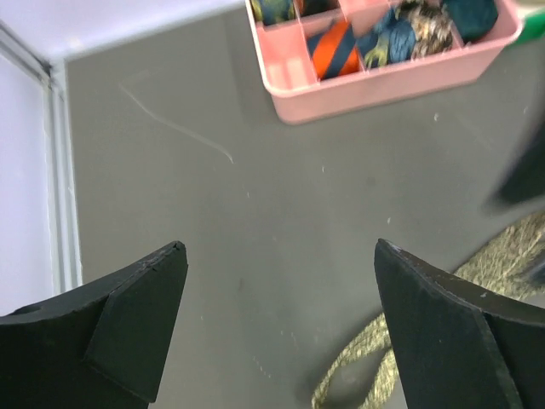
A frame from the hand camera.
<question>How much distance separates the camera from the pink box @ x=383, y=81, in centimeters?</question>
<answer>40.5 centimeters</answer>
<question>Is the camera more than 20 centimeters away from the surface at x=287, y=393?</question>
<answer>Yep</answer>
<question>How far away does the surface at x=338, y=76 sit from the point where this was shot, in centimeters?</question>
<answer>42.4 centimeters</answer>
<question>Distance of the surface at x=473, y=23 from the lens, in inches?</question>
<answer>16.2 inches</answer>
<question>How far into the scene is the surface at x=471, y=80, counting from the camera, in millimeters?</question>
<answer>452 millimeters</answer>
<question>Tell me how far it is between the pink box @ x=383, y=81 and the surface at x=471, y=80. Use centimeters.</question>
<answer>14.6 centimeters</answer>
